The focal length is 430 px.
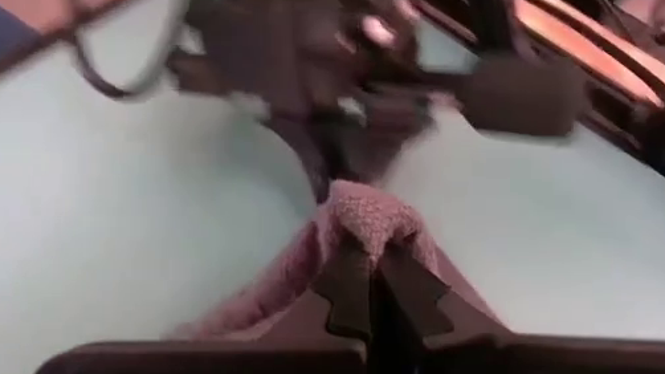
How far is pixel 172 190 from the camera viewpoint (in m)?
0.226

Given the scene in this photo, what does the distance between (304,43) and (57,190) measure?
154mm

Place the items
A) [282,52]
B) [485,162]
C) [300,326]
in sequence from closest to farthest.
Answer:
[300,326]
[282,52]
[485,162]

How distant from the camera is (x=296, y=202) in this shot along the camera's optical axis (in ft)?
0.789

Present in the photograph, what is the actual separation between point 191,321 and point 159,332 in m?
0.014

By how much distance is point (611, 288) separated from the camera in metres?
0.262

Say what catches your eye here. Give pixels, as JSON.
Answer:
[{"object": "towel", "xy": [370, 211]}]

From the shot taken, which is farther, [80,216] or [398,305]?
[80,216]

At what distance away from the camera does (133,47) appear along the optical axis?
0.877 ft

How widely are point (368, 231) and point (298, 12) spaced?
7.7cm

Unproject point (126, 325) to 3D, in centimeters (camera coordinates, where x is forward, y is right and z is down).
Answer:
(18.9, -9.2, 6.2)

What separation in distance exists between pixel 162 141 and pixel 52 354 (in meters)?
0.117

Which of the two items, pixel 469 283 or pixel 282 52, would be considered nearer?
pixel 282 52

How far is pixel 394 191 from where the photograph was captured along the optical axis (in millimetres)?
260

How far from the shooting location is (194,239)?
0.709ft

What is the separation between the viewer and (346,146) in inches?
7.70

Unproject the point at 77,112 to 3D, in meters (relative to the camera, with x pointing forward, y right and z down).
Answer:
(0.235, -0.143, -0.042)

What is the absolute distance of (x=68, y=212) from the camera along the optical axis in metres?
0.206
